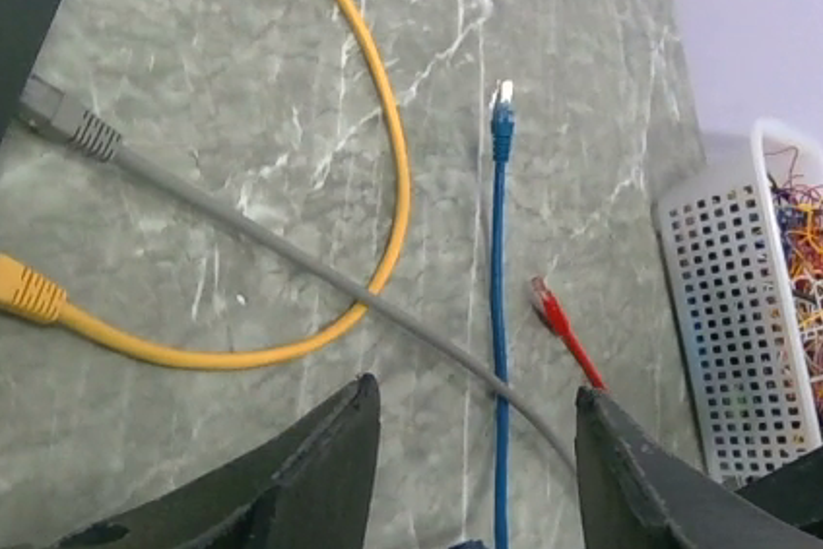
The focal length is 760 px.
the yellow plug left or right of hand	Left
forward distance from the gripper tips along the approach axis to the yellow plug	5.6 centimetres
